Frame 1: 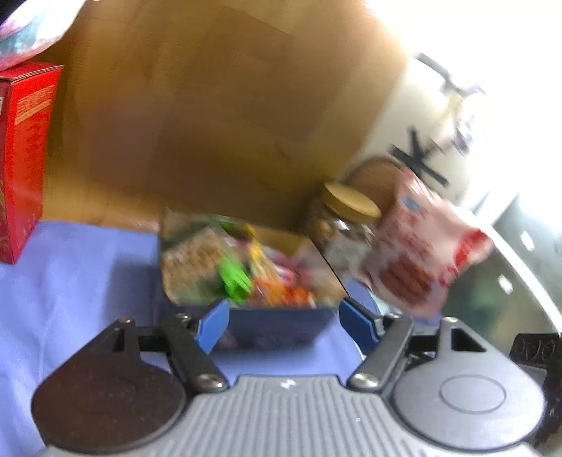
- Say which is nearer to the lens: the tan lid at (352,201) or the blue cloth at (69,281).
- the blue cloth
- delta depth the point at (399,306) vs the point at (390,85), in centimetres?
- 16.4 cm
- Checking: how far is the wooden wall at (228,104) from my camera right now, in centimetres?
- 28.3 cm
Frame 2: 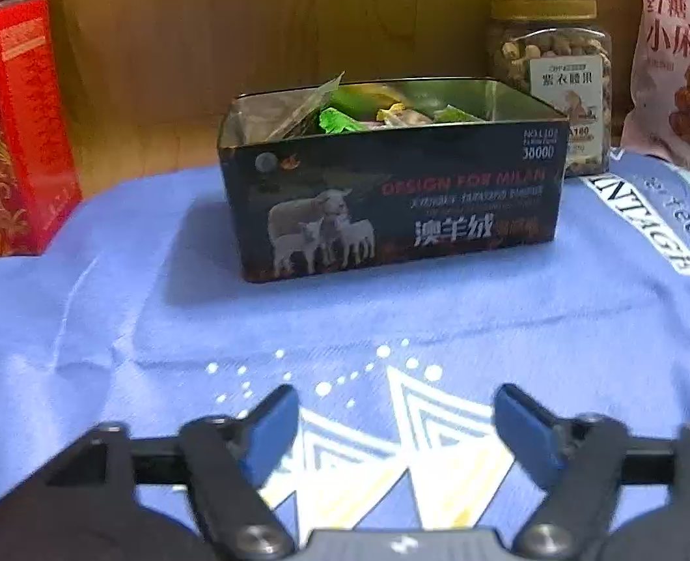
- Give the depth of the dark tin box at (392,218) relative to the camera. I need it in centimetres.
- 27.6 cm
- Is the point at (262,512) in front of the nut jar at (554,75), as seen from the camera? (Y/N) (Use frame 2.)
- Y
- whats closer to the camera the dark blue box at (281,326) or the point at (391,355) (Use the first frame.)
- the point at (391,355)
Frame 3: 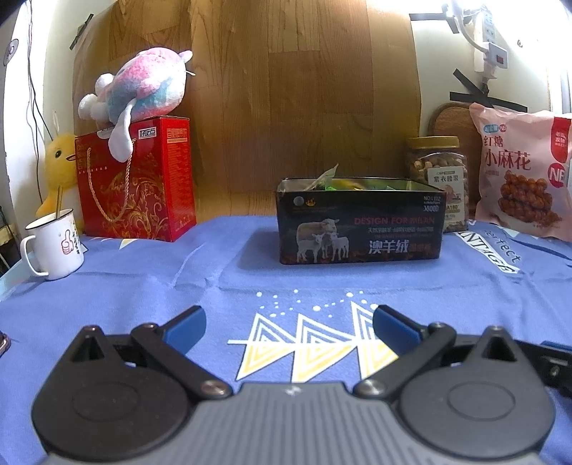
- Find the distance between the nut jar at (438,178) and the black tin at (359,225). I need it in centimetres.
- 18.4 cm
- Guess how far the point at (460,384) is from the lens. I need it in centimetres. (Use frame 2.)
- 21.2 cm
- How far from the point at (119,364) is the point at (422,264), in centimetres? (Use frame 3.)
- 30.7 cm
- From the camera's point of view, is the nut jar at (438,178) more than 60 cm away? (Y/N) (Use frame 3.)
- N
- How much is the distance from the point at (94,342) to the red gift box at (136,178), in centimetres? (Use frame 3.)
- 36.6 cm
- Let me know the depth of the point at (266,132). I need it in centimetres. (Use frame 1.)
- 32.2 cm
